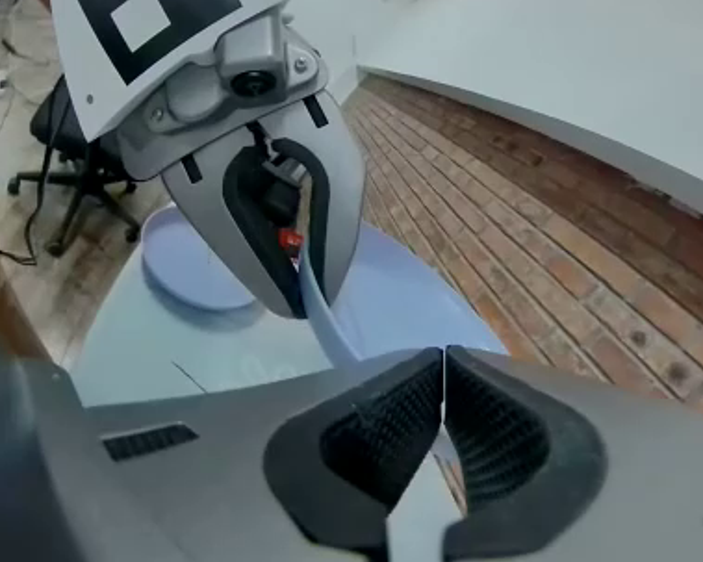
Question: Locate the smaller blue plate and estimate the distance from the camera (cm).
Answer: (x=186, y=271), 55.2 centimetres

